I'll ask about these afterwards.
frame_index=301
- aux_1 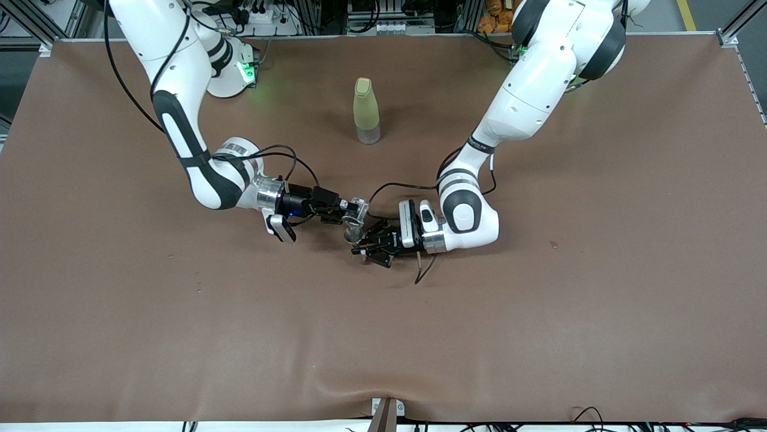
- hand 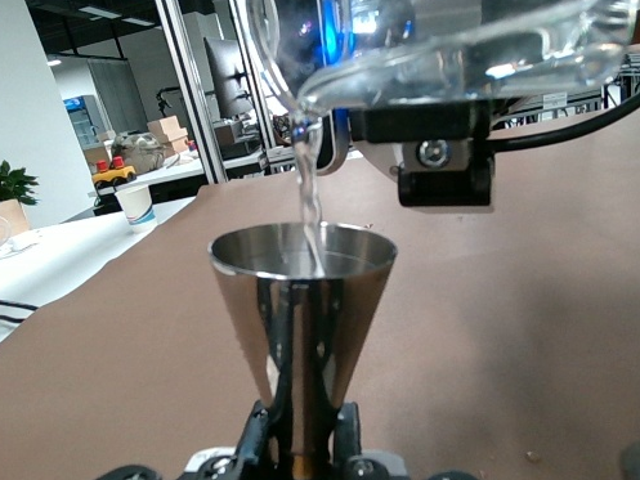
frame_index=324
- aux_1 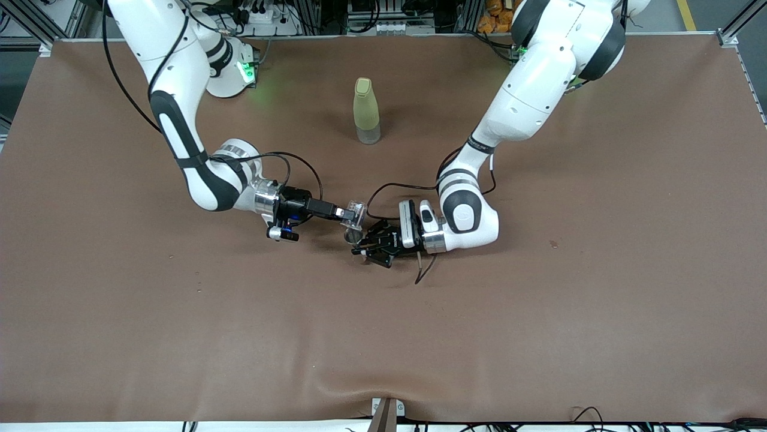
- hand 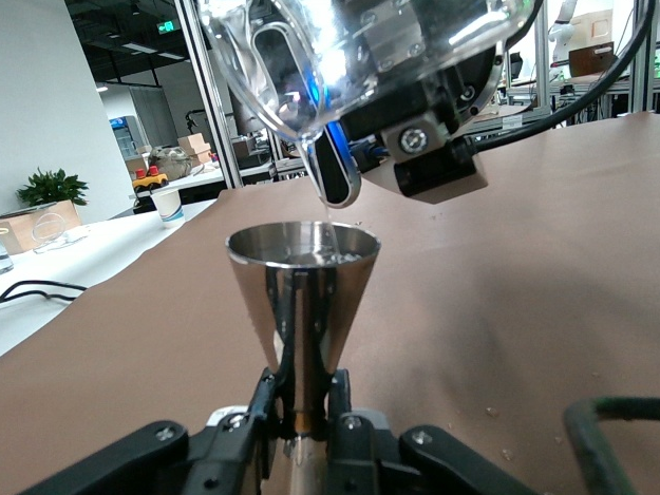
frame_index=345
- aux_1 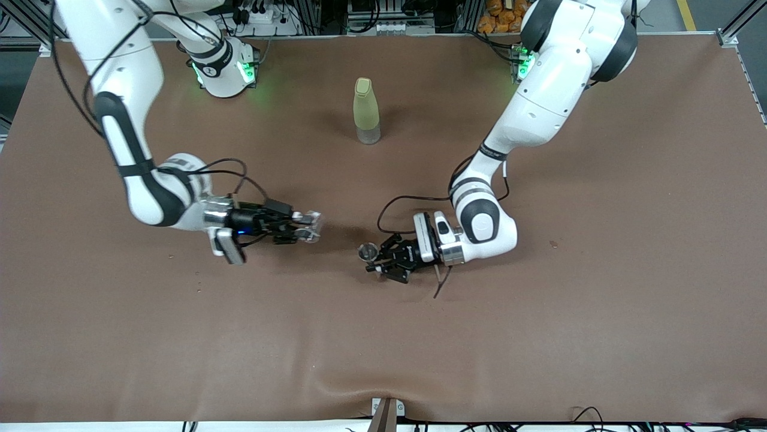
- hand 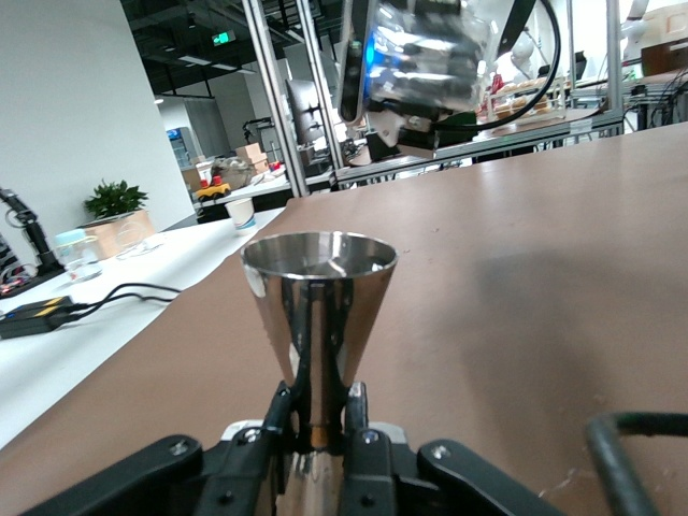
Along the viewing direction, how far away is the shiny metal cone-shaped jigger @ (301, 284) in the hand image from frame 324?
4.0 in
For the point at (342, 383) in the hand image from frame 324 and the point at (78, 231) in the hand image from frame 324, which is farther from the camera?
the point at (78, 231) in the hand image from frame 324
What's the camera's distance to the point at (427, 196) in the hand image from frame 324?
9.4 in
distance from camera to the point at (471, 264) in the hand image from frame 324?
17.4 in
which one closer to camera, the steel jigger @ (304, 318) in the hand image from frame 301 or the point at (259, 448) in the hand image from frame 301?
the steel jigger @ (304, 318) in the hand image from frame 301
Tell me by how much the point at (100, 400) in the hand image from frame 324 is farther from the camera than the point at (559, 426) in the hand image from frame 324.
4.6 in
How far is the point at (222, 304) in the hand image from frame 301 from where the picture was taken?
20.6 in
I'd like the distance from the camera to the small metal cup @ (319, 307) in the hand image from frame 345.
4.2 in
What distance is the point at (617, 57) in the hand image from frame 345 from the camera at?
62.7 in
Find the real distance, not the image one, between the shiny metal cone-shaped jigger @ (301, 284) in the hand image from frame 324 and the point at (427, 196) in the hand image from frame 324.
6.2 in
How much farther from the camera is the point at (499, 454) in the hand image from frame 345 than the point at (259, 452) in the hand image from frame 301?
4.7 in
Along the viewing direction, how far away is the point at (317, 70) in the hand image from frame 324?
6.6 in
